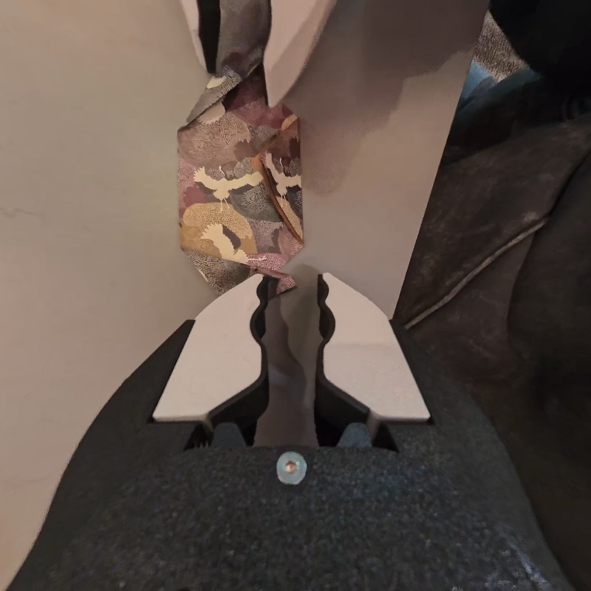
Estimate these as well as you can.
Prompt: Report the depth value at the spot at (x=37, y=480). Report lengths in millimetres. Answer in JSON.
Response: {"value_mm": 136}

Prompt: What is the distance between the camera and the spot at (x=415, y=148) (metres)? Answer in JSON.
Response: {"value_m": 0.159}

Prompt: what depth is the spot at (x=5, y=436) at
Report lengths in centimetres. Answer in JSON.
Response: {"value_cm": 13.4}

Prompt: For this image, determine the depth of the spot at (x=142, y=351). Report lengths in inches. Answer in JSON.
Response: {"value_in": 5.6}

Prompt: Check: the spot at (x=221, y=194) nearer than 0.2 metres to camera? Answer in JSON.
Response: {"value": true}

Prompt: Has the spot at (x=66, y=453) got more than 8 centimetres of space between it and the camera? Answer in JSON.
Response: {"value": true}

